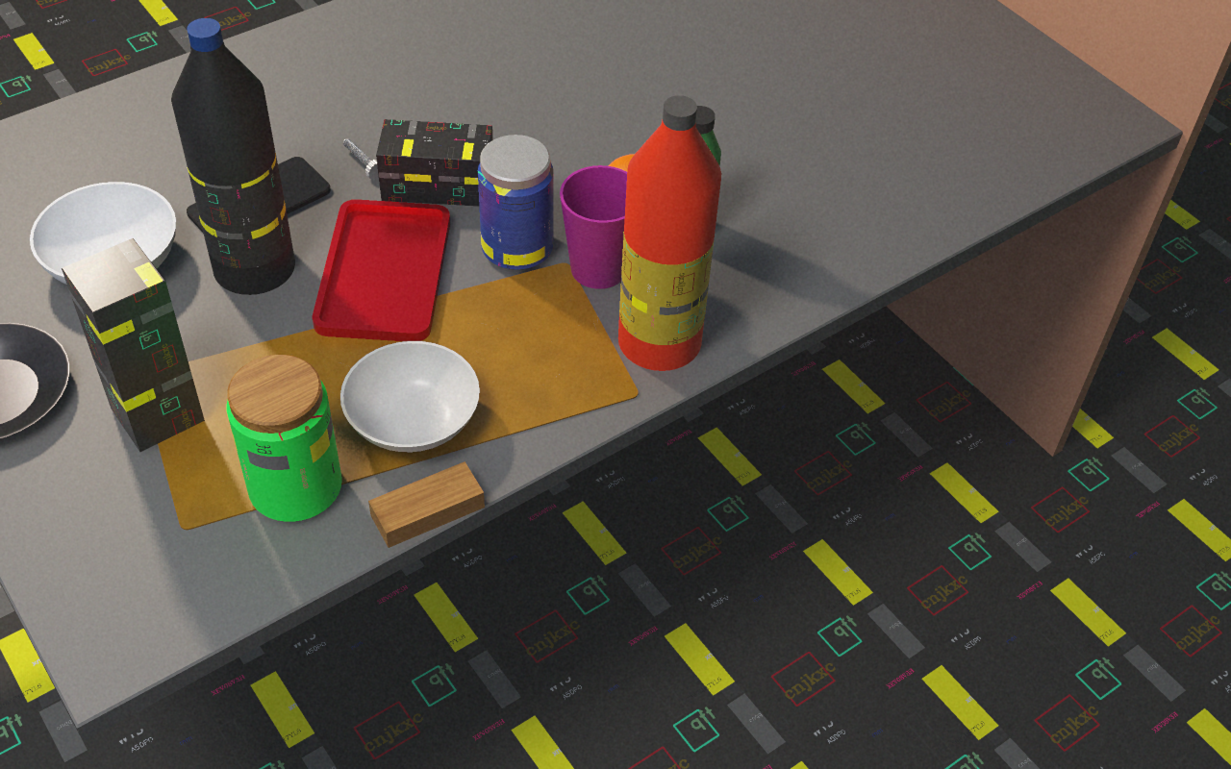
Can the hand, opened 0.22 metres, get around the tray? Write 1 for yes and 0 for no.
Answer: 1
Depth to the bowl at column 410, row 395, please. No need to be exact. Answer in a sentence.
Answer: That's 1.5 metres.
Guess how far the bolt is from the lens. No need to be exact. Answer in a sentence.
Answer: The depth is 1.7 metres.
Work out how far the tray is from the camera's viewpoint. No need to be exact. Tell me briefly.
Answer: Roughly 1.6 metres from the viewpoint.
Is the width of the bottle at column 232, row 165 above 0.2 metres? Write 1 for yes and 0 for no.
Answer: 0
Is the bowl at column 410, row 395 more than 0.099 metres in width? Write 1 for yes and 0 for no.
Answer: 1
